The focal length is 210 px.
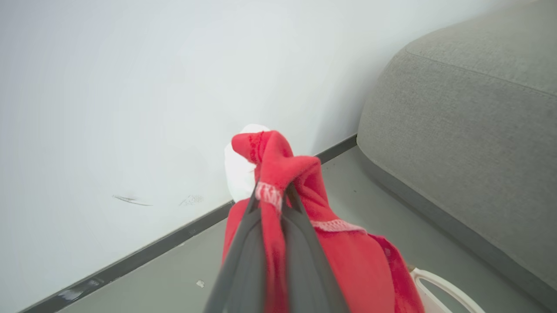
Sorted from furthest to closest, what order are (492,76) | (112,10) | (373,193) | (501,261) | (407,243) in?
(373,193) → (407,243) → (501,261) → (492,76) → (112,10)

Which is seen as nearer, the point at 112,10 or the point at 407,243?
the point at 112,10

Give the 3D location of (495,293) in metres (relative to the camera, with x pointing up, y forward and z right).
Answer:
(-0.262, 0.360, 0.398)

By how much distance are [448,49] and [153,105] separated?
0.441 m

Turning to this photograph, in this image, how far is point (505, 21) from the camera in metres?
0.342

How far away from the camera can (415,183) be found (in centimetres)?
39.4

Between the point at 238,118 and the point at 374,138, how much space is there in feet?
0.911

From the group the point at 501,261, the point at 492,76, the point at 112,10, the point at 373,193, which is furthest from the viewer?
the point at 373,193

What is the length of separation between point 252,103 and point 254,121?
0.039 meters

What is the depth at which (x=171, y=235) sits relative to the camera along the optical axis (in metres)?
0.456

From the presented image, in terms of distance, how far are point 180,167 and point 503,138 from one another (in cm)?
47.8

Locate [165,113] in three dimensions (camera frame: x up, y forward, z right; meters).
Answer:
(0.055, 0.309, -0.165)

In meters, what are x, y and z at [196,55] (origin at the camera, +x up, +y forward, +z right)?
(0.130, 0.288, -0.111)

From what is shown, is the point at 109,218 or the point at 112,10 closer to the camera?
the point at 112,10

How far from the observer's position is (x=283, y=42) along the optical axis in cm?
34.7

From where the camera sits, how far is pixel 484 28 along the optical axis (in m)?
0.327

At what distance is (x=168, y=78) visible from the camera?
0.934ft

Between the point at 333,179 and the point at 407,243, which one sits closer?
the point at 407,243

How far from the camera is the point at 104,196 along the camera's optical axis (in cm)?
32.8

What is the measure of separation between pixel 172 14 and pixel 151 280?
1.546ft

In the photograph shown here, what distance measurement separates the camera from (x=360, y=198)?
1.740ft

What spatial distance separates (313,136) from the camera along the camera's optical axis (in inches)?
21.48

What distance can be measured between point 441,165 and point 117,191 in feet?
1.714
